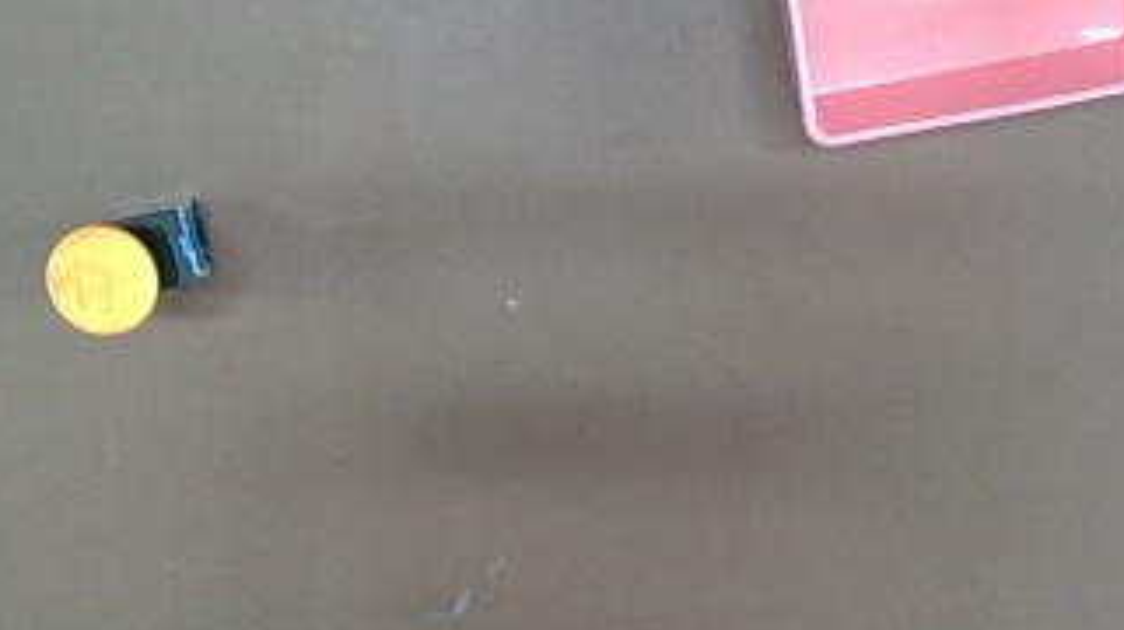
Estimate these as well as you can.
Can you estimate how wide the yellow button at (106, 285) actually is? 0.038 m.
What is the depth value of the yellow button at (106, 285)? 0.472 m.
